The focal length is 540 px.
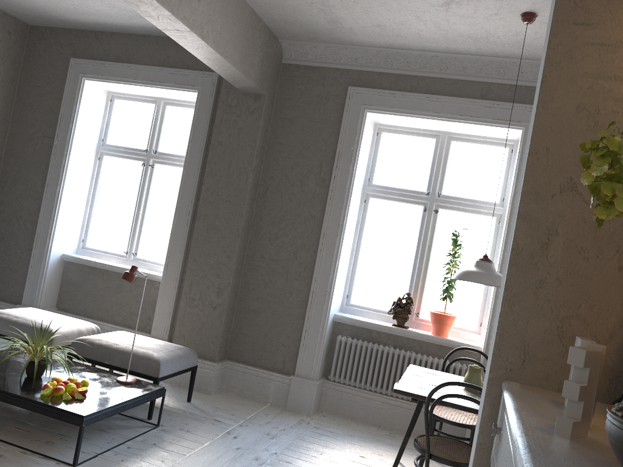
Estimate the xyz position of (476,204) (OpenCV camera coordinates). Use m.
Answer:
(1.29, -0.26, 4.92)

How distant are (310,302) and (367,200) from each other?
1138 mm

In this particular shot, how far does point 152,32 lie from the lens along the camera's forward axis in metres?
5.43

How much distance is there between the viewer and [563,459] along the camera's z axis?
73 centimetres

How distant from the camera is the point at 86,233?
602 centimetres

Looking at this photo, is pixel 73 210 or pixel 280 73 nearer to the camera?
pixel 280 73

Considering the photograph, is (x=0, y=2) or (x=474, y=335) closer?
(x=474, y=335)

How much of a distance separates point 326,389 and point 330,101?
2.66 m

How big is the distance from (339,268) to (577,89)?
3739mm

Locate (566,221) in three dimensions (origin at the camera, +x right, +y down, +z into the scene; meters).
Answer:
(0.53, -0.03, 1.22)

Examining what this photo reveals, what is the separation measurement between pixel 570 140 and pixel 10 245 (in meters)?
6.09

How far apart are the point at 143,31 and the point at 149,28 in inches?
7.2

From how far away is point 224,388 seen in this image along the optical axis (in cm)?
501

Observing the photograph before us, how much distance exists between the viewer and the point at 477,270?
3.52 meters

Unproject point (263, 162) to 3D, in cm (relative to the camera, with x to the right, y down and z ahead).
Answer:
(-68, -68, 509)

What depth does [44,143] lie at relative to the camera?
227 inches

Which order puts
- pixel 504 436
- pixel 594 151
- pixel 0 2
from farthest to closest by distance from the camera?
pixel 0 2 → pixel 504 436 → pixel 594 151

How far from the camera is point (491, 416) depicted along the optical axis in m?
1.24

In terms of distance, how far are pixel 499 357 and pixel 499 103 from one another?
3724 millimetres

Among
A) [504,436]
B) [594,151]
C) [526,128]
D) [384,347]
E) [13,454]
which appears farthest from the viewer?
[384,347]

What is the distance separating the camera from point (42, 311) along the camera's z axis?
15.7 feet

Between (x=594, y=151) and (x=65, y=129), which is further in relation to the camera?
(x=65, y=129)

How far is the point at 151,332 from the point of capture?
17.3 ft
